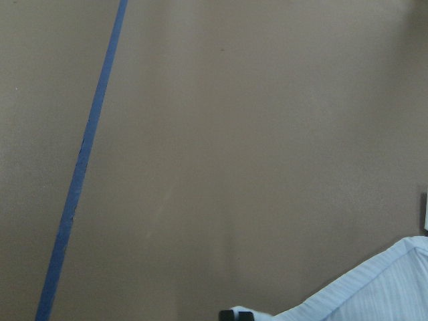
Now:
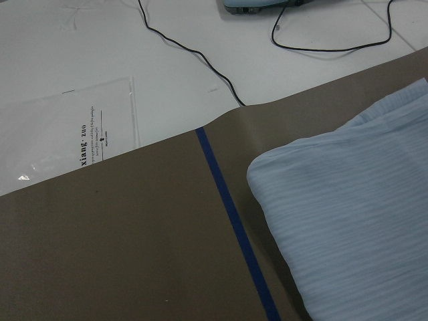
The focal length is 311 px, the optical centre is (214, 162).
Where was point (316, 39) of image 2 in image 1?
out of view
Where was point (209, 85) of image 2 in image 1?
out of view
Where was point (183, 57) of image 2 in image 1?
out of view
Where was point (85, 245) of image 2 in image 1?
out of view
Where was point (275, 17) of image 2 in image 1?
out of view
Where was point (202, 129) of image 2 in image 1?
out of view
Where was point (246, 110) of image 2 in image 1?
out of view
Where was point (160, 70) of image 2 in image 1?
out of view
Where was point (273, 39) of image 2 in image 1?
out of view
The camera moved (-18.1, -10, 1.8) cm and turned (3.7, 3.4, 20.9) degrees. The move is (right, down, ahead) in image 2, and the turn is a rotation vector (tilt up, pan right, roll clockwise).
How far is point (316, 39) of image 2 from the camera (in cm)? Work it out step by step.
Same point in image 1: out of view, so can't triangulate
Depth ≈ 58.5 cm
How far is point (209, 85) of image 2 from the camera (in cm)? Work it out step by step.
Same point in image 1: out of view, so can't triangulate
Depth ≈ 55.9 cm
